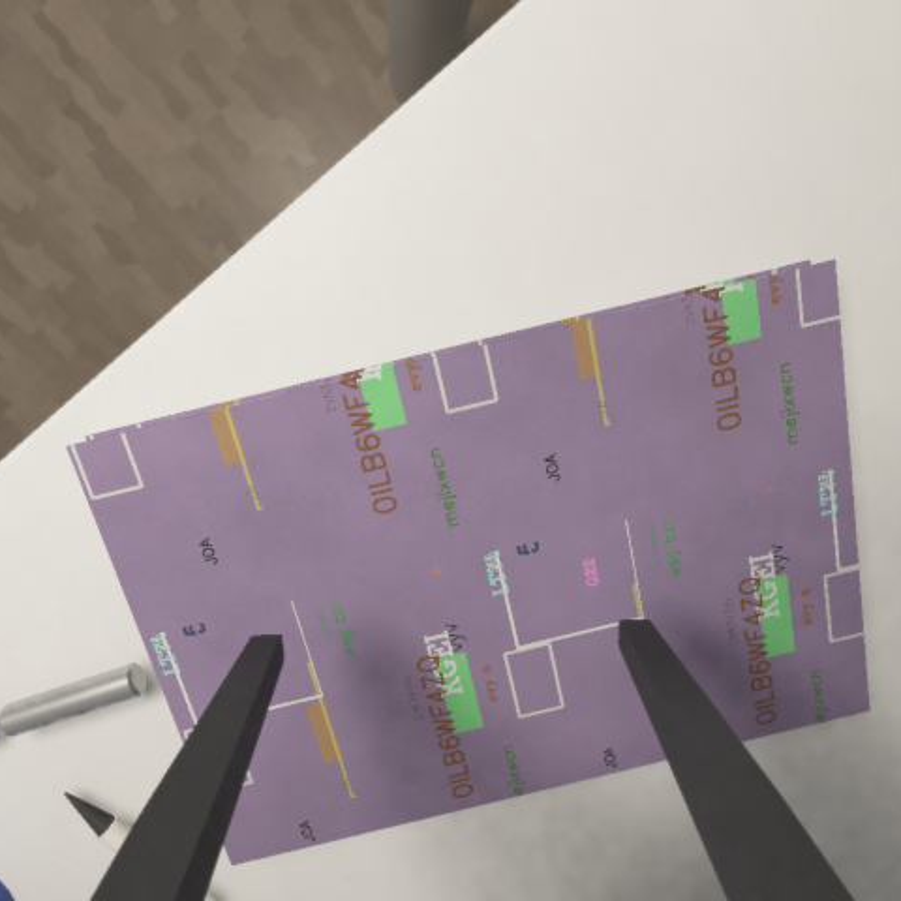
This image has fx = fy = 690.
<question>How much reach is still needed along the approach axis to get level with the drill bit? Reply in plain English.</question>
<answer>3.6 cm along the approach axis.</answer>
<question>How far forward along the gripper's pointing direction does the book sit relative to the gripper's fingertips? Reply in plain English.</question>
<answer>4.4 cm ahead.</answer>
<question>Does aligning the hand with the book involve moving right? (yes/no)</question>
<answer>Yes.</answer>
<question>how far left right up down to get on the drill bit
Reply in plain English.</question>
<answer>About 13.2 cm to the left and 5.1 cm down.</answer>
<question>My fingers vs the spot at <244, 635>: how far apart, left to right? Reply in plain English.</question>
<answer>It comes to 5.9 cm to the left.</answer>
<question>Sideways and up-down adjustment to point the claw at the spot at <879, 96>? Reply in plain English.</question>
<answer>Move the gripper 11.6 cm to the right and 12.3 cm up.</answer>
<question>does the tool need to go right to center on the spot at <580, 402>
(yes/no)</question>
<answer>Yes.</answer>
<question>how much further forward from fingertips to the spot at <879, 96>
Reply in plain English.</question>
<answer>6.7 cm.</answer>
